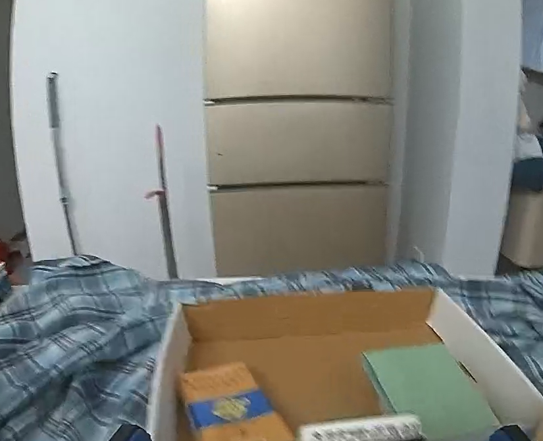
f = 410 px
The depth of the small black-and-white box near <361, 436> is 0.175 m.
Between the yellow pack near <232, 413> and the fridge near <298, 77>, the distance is 0.993 m.
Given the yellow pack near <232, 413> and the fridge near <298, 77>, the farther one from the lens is the fridge.
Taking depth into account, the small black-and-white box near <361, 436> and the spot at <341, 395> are 0.097 m apart.
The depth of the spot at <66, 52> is 1.449 m.
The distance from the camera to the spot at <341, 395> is 0.270 m.
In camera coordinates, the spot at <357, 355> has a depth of 0.316 m.
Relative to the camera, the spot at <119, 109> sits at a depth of 1.539 m.
